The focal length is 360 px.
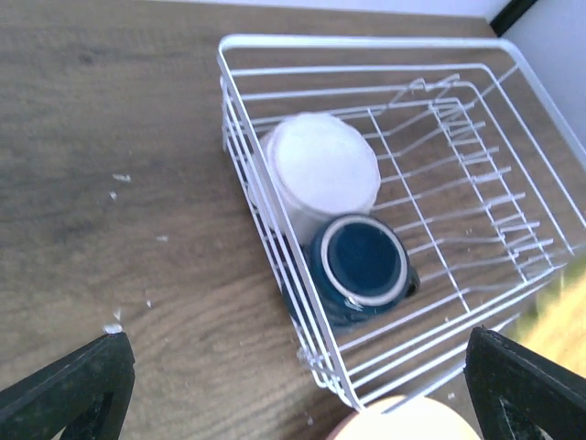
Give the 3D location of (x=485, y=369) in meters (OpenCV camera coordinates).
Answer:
(0.045, 0.035, 0.085)

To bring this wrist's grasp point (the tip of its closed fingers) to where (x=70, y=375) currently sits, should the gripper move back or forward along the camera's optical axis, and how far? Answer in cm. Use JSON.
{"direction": "back", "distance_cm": 2.5}

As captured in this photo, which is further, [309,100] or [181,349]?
[309,100]

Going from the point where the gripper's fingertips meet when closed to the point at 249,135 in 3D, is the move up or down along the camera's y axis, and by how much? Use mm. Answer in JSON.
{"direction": "up", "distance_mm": 101}

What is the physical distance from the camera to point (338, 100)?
0.478 metres

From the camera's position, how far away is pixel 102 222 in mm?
315

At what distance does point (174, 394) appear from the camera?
28.4 centimetres

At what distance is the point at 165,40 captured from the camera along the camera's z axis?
0.418 metres

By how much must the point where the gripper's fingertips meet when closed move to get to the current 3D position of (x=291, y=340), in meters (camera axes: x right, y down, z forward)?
(-0.005, 0.074, 0.239)

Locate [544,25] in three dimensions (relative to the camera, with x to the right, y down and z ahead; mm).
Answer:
(474, -379, 680)

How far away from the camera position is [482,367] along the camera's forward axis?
86 millimetres

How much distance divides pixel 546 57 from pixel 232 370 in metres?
0.798

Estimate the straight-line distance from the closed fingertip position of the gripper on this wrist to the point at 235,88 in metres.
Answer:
0.231

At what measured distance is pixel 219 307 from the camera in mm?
322

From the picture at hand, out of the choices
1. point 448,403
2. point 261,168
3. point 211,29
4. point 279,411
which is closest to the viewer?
point 261,168

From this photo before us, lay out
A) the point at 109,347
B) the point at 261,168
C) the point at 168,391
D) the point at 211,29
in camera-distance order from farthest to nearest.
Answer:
the point at 211,29
the point at 168,391
the point at 261,168
the point at 109,347

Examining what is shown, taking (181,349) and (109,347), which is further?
(181,349)

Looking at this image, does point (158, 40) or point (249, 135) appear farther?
point (158, 40)

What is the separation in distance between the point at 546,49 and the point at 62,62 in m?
0.808

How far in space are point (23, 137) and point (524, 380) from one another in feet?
1.308

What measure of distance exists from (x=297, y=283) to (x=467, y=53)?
0.594 m

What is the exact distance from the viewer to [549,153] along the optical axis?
0.605m

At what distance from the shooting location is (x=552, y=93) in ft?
2.265

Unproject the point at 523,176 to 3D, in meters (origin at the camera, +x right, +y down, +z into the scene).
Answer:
(0.354, -0.073, 0.556)

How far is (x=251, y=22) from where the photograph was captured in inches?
18.88

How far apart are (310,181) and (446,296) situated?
0.217 meters

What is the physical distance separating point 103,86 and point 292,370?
1.114 ft
